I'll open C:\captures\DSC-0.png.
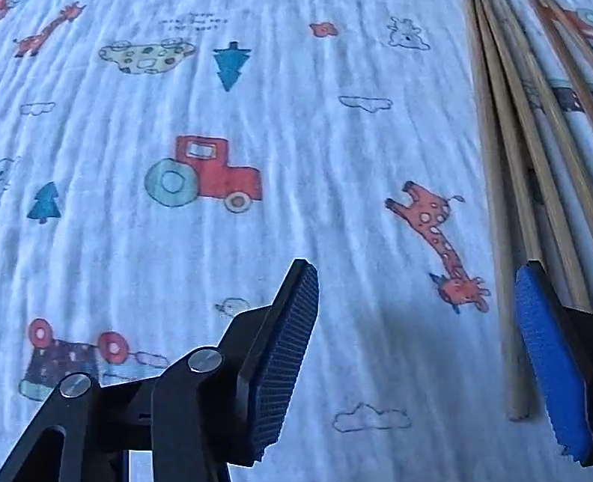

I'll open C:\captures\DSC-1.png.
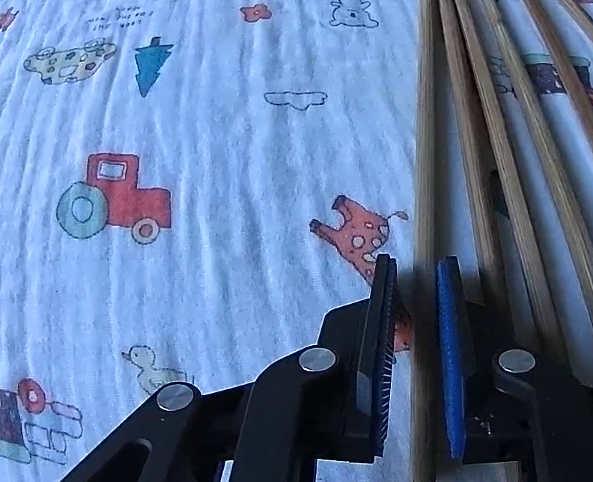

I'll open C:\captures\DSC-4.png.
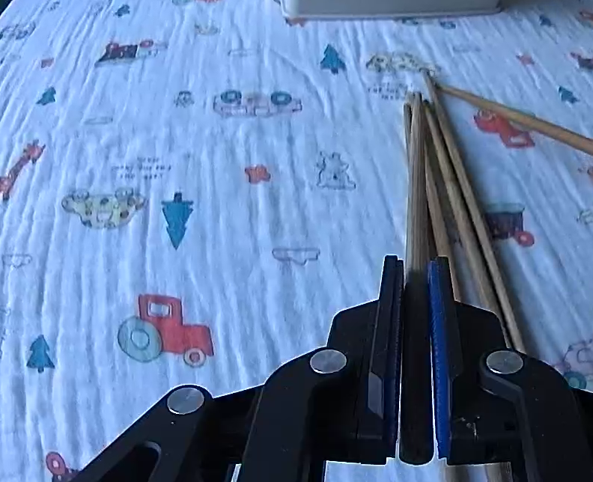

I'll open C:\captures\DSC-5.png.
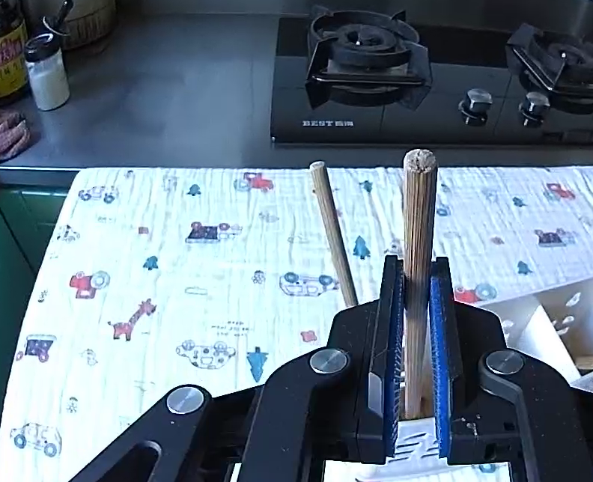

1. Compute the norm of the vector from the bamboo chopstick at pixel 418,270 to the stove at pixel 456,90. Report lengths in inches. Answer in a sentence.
The bamboo chopstick at pixel 418,270 and the stove at pixel 456,90 sit about 27.4 in from each other.
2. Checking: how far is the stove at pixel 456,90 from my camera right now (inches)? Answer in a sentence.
The estimated depth of the stove at pixel 456,90 from the camera is 28.1 in.
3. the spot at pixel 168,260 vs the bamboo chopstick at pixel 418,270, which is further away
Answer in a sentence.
Seen from the camera, of the spot at pixel 168,260 and the bamboo chopstick at pixel 418,270 the further one is the spot at pixel 168,260.
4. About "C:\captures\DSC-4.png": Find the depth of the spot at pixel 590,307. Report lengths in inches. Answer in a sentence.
Along the camera's viewing axis, the spot at pixel 590,307 is 7.8 in out.
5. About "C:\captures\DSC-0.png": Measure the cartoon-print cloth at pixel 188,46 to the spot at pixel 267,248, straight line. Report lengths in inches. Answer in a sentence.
The distance from the cartoon-print cloth at pixel 188,46 to the spot at pixel 267,248 is 4.6 in.
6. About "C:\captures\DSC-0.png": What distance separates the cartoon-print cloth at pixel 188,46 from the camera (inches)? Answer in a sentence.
Relative to the camera, the cartoon-print cloth at pixel 188,46 sits at a depth of 8.2 in.
